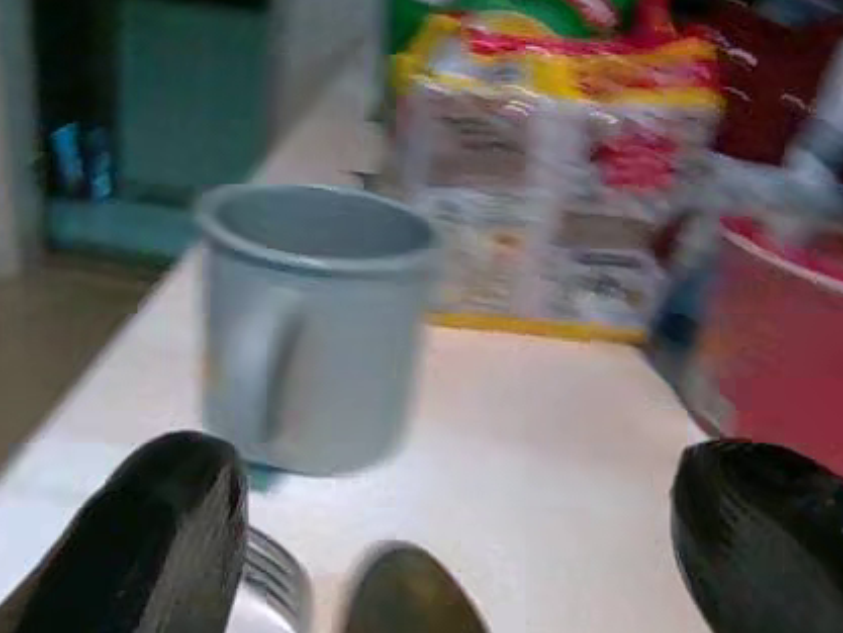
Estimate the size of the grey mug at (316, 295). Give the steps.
Real size ≈ 10.5 cm
Opposite edges: (316, 185), (316, 476)
Apparent size = 476 - 185 = 291 px
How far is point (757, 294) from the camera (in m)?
0.307
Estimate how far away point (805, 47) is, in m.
0.355
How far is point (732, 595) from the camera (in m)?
0.089
